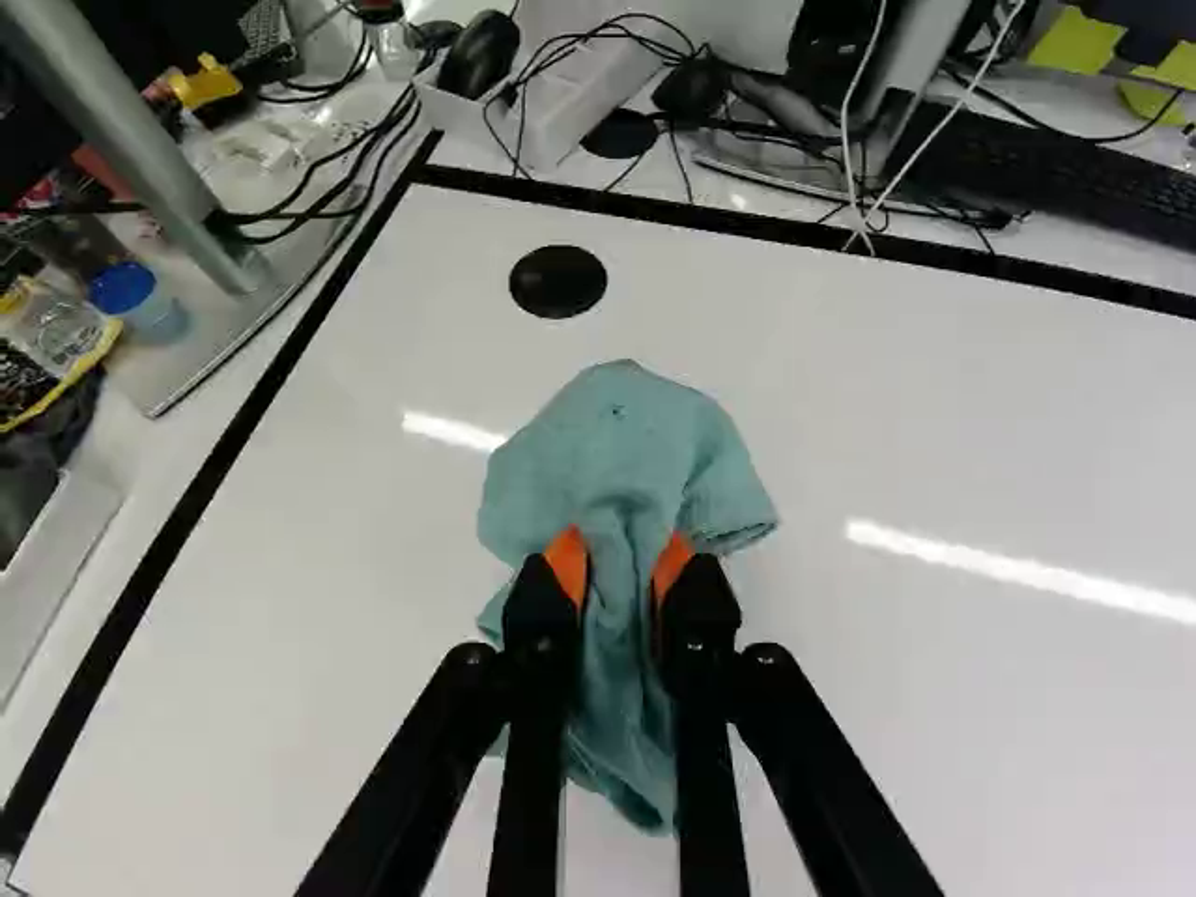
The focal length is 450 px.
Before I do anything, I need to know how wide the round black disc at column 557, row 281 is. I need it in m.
0.086 meters

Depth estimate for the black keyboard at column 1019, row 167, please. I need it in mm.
420 millimeters

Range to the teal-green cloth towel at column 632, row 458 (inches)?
5.4 inches

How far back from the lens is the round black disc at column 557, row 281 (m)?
0.398 meters

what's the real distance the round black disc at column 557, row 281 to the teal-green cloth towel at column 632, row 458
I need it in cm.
31.3 centimeters

